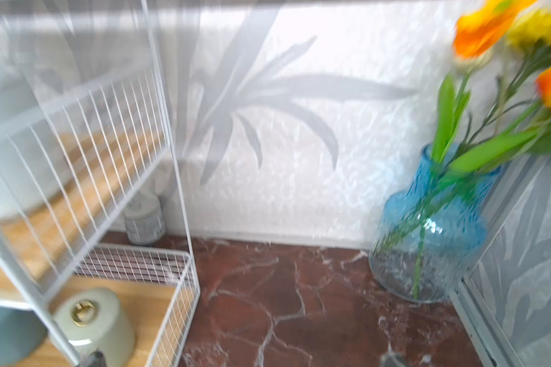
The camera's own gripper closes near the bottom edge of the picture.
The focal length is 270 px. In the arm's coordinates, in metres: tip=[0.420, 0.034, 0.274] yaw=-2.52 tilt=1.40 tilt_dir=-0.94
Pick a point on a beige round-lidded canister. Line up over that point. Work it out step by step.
Beige round-lidded canister: pixel (92, 318)
Going straight down, the gripper lands: below the picture
Offset right in the picture: about -0.180 m
Offset up in the picture: about 0.131 m
Picture right, in the arm's axes = (cos(yaw), sin(yaw)) = (cos(-2.52), sin(-2.52)) = (-0.813, -0.582)
Picture up, in the arm's axes = (-sin(yaw), cos(yaw)) = (0.582, -0.813)
Move = offset right * picture right + offset up * picture up = -0.180 * (-0.813, -0.582) + 0.131 * (0.582, -0.813) = (0.223, -0.002) m
Goal = tip + move = (0.420, 0.034) + (0.223, -0.002) = (0.643, 0.032) m
Length of the move = sqrt(0.223^2 + (-0.002)^2) = 0.223 m
Lined up to begin with (within 0.02 m)? 0.223 >= 0.02, so no
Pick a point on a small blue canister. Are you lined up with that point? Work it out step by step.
Small blue canister: pixel (3, 333)
Going straight down, the gripper lands: below the picture
Offset right in the picture: about -0.303 m
Offset up in the picture: about 0.135 m
Picture right, in the arm's axes = (cos(yaw), sin(yaw)) = (cos(-2.52), sin(-2.52)) = (-0.813, -0.582)
Picture up, in the arm's axes = (-sin(yaw), cos(yaw)) = (0.582, -0.813)
Move = offset right * picture right + offset up * picture up = -0.303 * (-0.813, -0.582) + 0.135 * (0.582, -0.813) = (0.325, 0.067) m
Goal = tip + move = (0.420, 0.034) + (0.325, 0.067) = (0.745, 0.101) m
Length of the move = sqrt(0.325^2 + 0.067^2) = 0.332 m
Lined up (within 0.02 m)? 0.332 >= 0.02, so no
